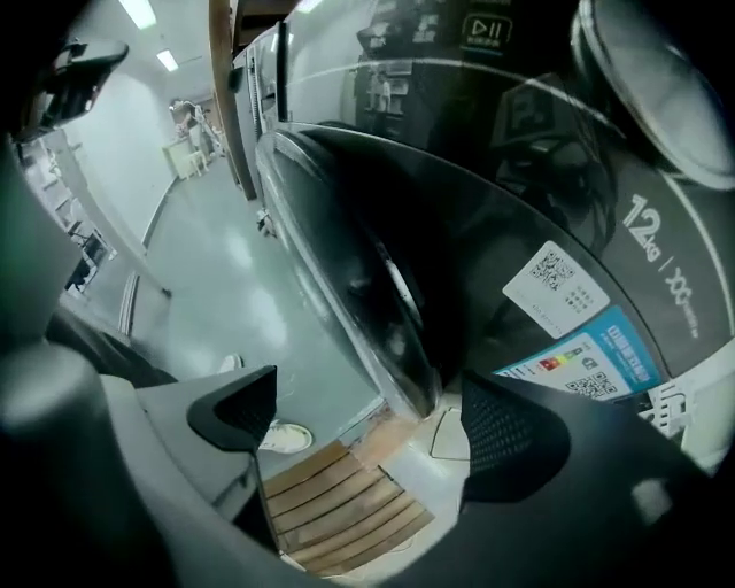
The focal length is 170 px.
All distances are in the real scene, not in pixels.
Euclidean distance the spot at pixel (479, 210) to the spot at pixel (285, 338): 0.79 m
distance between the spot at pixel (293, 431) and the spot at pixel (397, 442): 0.38 m
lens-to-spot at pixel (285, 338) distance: 0.69 m
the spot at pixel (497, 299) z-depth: 0.07 m
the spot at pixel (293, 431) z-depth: 0.48 m
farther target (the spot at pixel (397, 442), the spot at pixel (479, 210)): the spot at pixel (397, 442)
